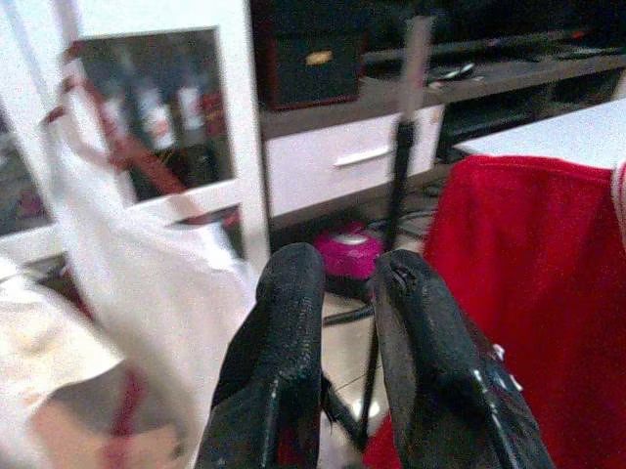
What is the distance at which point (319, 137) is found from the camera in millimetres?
928

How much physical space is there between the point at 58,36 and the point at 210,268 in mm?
540

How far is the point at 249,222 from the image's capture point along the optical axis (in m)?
0.933

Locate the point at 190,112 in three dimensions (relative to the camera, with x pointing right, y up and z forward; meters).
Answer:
(-0.252, 0.242, 0.792)

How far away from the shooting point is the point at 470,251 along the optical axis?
327 millimetres

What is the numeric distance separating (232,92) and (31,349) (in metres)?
0.636

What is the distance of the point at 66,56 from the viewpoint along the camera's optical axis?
0.595 metres

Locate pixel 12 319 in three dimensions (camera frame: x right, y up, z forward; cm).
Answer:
(-16.3, -4.6, 21.3)

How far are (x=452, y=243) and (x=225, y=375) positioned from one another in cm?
30.1

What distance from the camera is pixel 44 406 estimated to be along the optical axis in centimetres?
23.1

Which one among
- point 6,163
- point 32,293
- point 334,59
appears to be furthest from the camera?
point 334,59

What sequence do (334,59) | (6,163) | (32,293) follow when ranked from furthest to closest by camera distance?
(334,59)
(6,163)
(32,293)

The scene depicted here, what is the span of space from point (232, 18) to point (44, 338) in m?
0.645

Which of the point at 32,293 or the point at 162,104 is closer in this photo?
the point at 32,293

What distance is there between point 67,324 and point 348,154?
851 mm

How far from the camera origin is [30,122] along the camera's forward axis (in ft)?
2.011

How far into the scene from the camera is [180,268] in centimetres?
27.7

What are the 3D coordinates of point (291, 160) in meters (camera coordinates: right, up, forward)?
(-0.058, 0.170, 0.923)

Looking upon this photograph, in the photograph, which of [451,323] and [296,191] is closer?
[451,323]

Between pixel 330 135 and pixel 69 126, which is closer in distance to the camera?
pixel 69 126

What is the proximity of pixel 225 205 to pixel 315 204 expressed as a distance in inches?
9.85

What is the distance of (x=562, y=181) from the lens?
0.884 ft

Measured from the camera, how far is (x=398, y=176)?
525mm
